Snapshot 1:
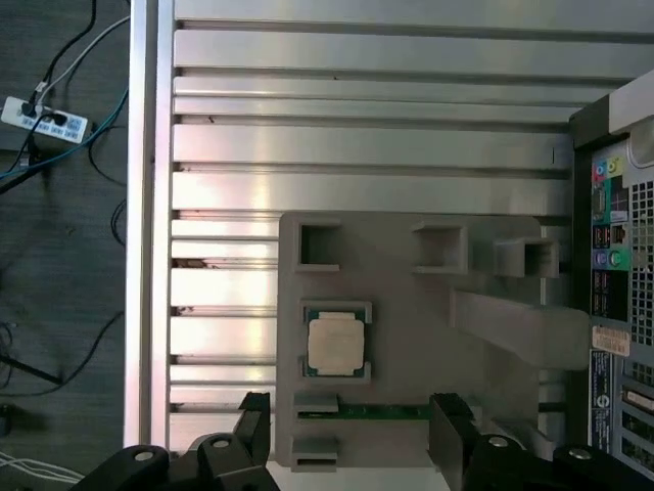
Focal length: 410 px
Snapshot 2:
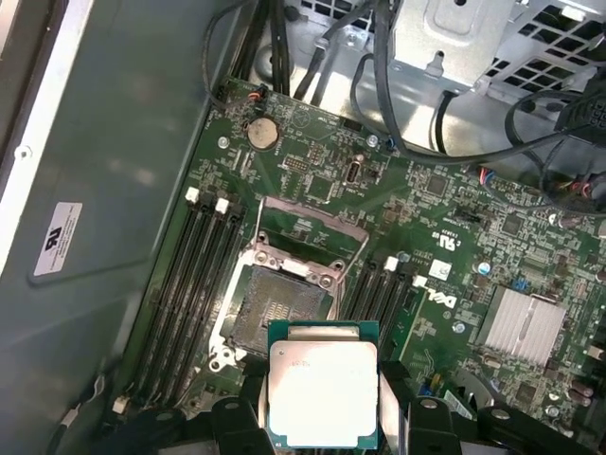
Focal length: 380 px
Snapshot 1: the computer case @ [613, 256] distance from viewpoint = 30 centimetres
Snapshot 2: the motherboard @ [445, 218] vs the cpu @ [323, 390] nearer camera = the cpu
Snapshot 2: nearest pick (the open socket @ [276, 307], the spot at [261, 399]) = the spot at [261, 399]
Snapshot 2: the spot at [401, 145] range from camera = 23 centimetres
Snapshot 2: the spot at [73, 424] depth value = 22 centimetres
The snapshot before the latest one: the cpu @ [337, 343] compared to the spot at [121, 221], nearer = the cpu @ [337, 343]
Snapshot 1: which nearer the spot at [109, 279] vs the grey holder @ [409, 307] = the grey holder @ [409, 307]
